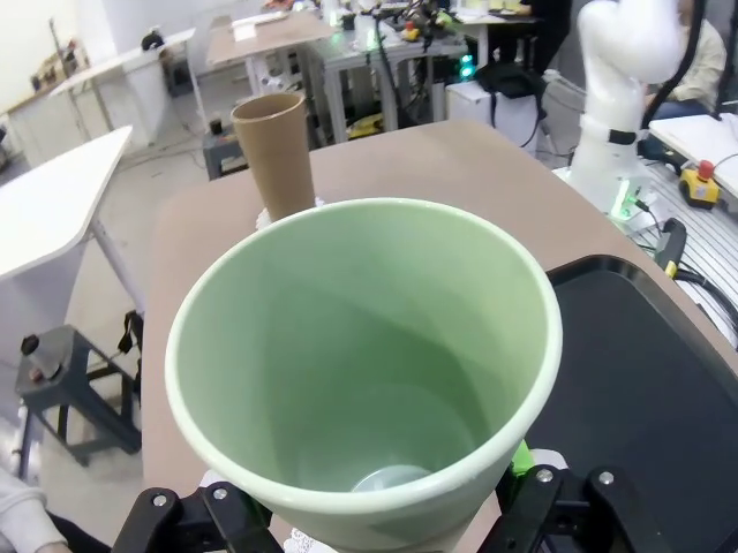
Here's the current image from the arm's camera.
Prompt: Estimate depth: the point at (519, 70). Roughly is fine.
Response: 178 centimetres

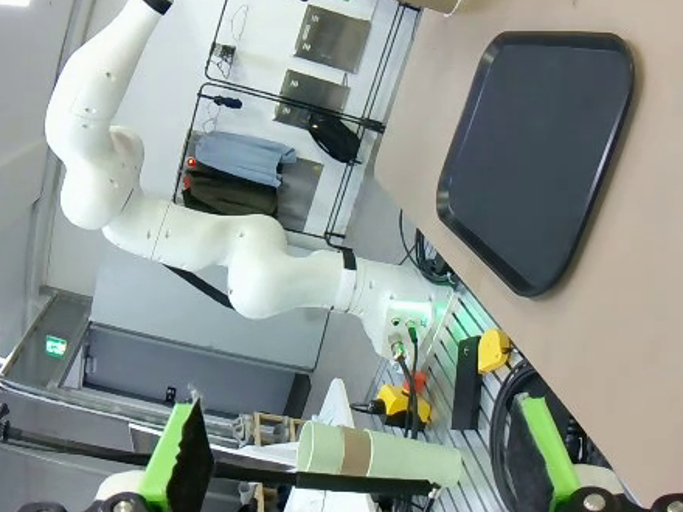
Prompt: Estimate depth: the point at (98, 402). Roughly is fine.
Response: 389 centimetres

